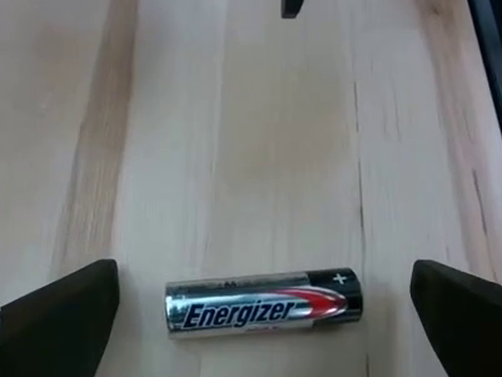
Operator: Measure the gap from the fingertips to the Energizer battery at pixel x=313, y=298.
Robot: 1.5 cm in a straight line.
